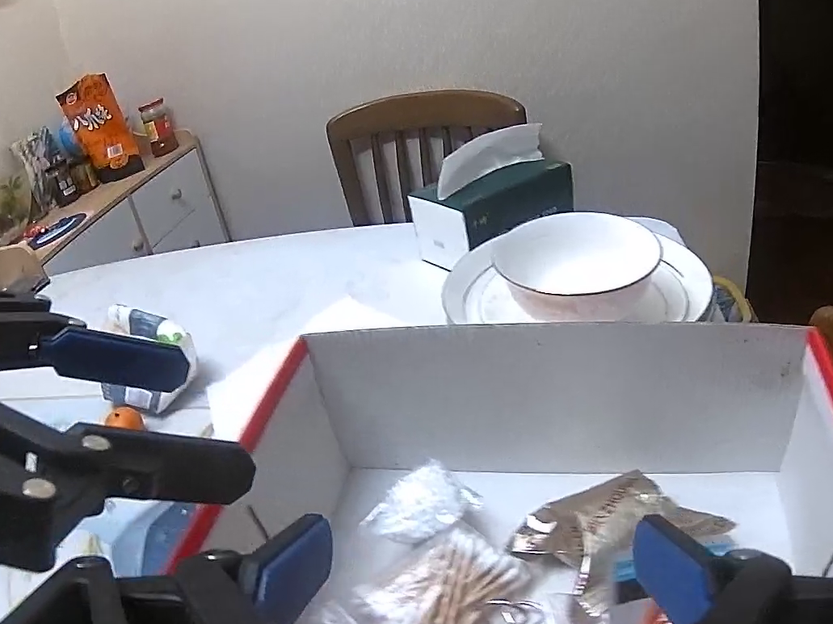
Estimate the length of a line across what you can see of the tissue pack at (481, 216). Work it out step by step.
Actual span ≈ 16.4 cm
Edge pixels: (416, 234), (572, 192)
Span in pixels = √((572 - 416)² + (234 - 192)²) = 162 px
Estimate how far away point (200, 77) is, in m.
1.164
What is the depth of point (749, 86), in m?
1.071
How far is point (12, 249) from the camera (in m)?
0.781
